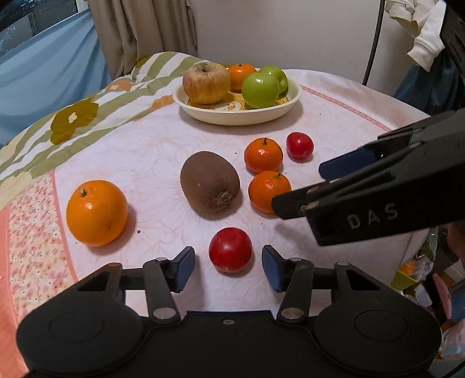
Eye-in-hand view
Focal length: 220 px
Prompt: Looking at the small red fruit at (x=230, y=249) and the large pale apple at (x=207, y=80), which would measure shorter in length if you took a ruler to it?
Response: small red fruit

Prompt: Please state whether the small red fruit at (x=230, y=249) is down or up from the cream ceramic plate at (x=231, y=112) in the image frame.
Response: down

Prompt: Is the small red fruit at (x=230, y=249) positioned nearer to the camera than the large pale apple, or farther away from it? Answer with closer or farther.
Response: closer

